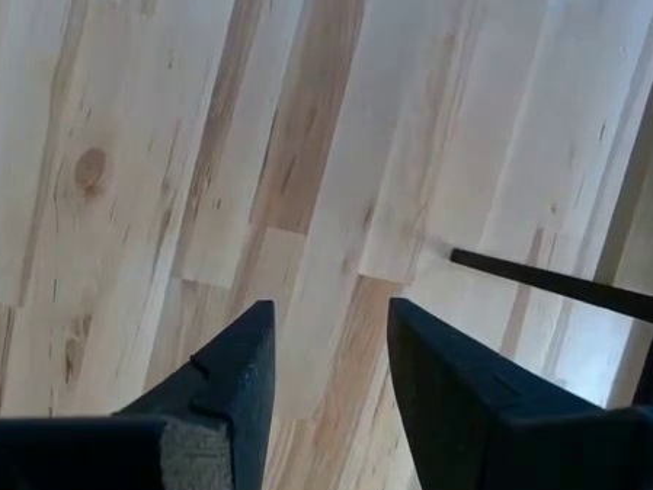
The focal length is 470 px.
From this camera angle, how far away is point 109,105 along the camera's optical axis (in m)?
0.30

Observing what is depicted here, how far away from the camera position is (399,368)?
0.10 meters

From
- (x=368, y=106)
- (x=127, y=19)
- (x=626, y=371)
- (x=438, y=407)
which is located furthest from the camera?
(x=626, y=371)

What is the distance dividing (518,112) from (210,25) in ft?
0.77

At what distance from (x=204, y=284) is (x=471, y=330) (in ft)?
0.70

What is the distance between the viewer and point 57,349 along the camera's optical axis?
308 mm

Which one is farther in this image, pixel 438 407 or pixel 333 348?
pixel 333 348

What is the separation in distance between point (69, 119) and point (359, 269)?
224 mm

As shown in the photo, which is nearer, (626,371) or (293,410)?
(293,410)

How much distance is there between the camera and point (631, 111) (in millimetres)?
393

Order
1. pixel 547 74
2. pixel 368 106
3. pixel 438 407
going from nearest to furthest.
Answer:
pixel 438 407
pixel 368 106
pixel 547 74

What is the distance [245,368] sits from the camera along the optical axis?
0.07 meters

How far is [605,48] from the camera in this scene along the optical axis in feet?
1.24

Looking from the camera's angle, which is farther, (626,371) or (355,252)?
(626,371)

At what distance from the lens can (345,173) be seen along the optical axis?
34.2 cm

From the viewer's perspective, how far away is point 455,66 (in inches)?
13.81

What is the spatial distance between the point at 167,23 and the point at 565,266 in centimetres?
35.2

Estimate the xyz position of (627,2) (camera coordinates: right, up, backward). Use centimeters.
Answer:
(23.1, 18.8, -37.8)

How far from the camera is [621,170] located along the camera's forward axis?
15.67 inches

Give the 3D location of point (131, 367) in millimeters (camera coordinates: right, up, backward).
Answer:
(-138, -86, -323)

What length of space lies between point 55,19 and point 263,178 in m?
0.17

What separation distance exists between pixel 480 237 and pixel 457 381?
0.32 m

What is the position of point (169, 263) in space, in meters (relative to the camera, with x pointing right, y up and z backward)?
(-0.109, -0.013, -0.319)
